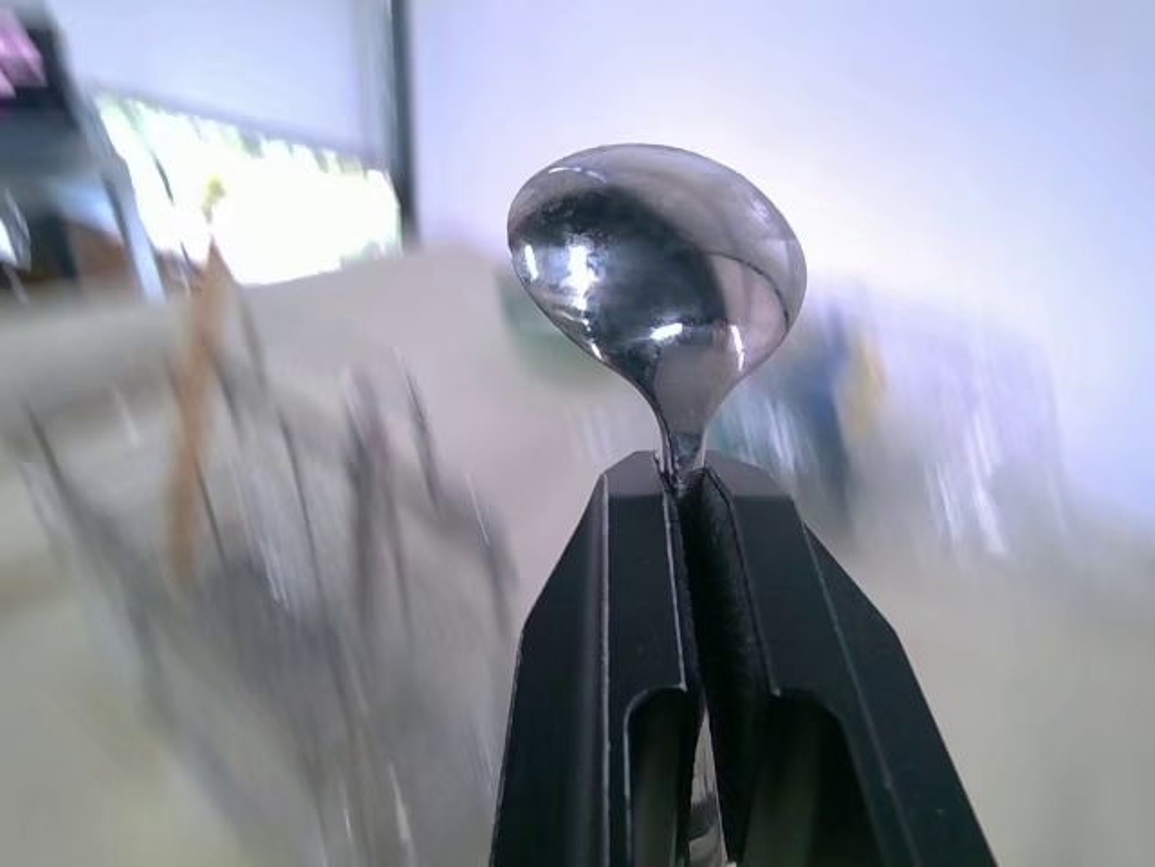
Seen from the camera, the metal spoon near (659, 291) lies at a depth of 0.10 m.
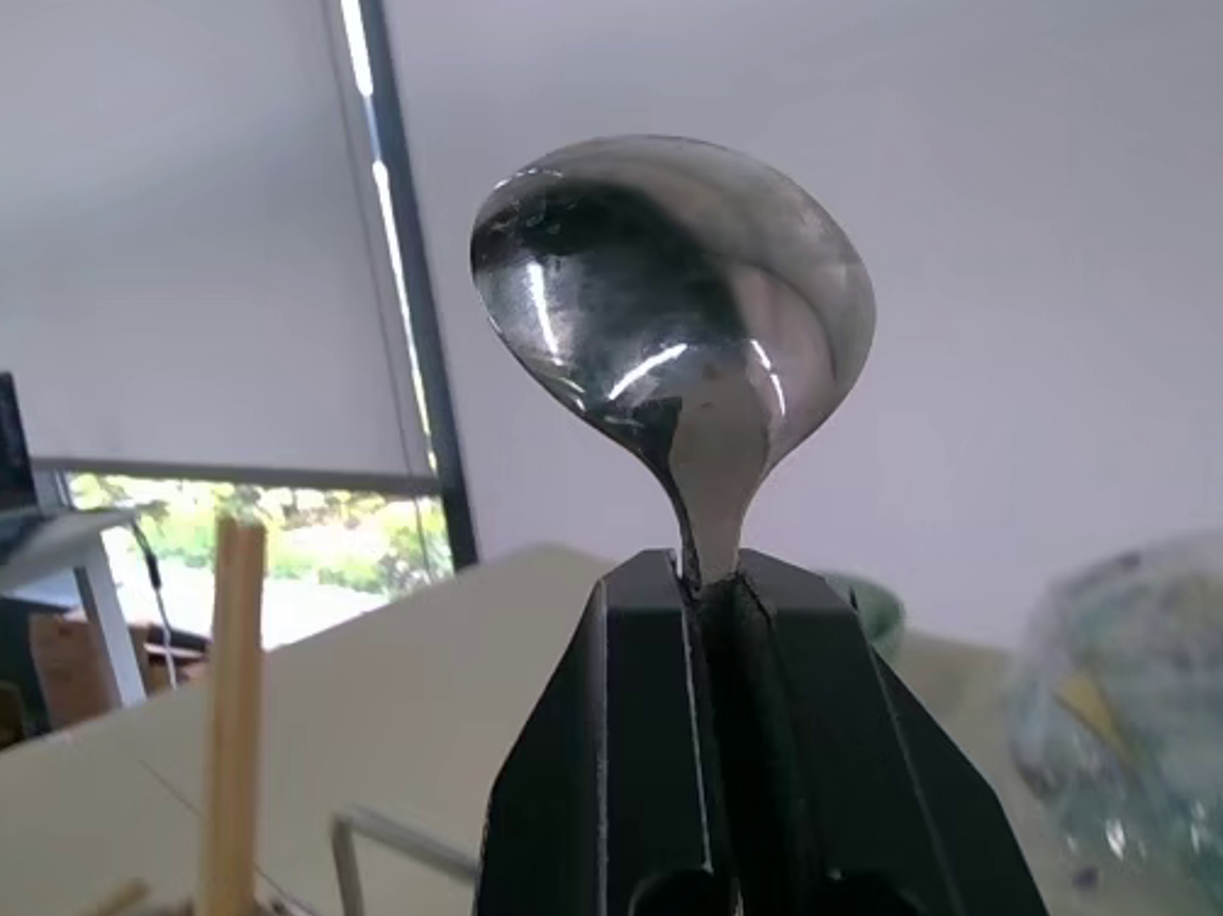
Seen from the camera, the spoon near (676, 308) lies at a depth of 0.10 m.
